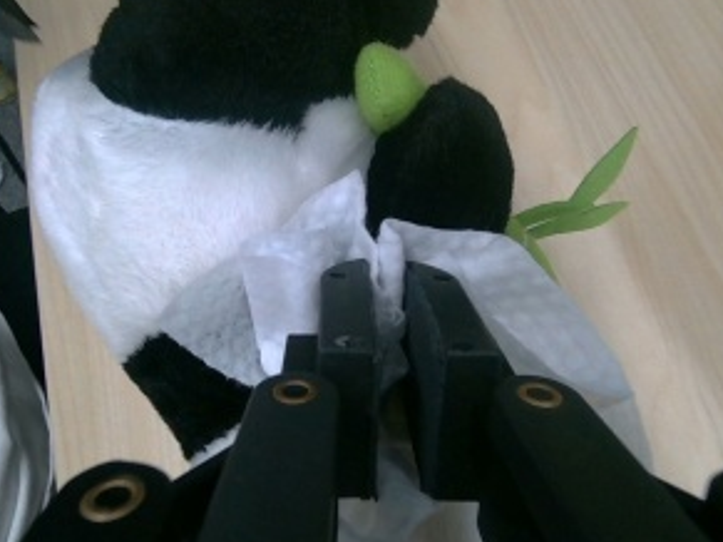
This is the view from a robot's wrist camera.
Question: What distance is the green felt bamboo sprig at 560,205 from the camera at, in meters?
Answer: 0.240 meters, roughly.

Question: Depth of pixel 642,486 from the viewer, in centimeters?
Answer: I'd estimate 5.4 centimeters.

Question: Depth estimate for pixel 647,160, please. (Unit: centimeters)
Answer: Maybe 24.9 centimeters.

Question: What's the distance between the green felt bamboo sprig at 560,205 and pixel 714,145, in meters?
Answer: Best guess: 0.077 meters.

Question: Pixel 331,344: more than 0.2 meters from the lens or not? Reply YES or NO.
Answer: NO

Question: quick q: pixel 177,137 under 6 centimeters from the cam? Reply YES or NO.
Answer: NO

